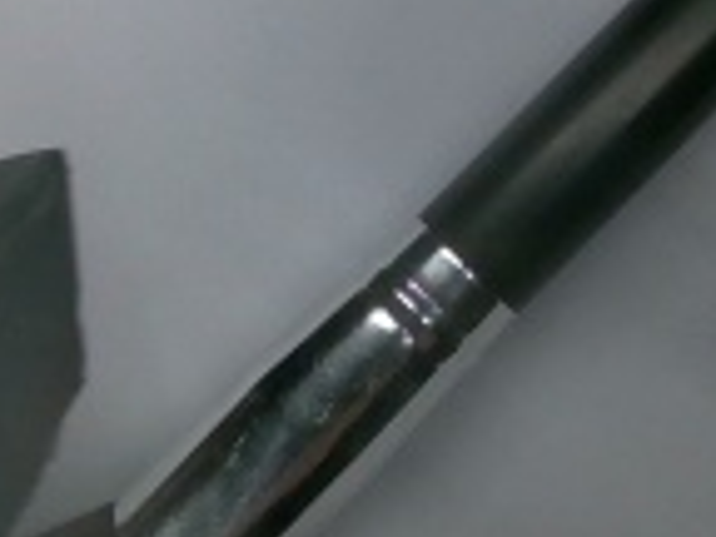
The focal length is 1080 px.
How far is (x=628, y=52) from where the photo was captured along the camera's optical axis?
12.2 cm

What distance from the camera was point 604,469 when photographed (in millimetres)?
137

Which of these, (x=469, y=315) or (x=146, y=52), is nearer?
(x=469, y=315)

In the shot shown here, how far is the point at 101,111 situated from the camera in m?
0.150

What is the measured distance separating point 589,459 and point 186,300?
0.056 metres

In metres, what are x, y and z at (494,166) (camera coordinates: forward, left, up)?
(0.125, -0.016, 0.012)

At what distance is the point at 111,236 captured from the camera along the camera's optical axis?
15.0cm

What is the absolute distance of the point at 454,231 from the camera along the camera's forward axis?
12.5 cm

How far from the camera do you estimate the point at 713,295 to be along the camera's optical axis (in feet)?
0.440

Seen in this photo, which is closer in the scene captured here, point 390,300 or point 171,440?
point 390,300

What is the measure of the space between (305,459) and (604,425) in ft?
0.125

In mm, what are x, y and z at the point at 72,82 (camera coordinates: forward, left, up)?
(151, 40, 26)

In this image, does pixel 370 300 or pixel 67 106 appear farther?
pixel 67 106

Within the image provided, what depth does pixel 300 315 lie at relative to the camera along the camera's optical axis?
0.145 meters

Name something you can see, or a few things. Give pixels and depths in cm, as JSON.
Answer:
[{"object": "brush handle", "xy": [693, 52], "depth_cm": 12.0}]

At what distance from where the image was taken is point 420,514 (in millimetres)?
142

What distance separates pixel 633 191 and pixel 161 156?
0.209 ft

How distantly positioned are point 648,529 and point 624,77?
5.6cm
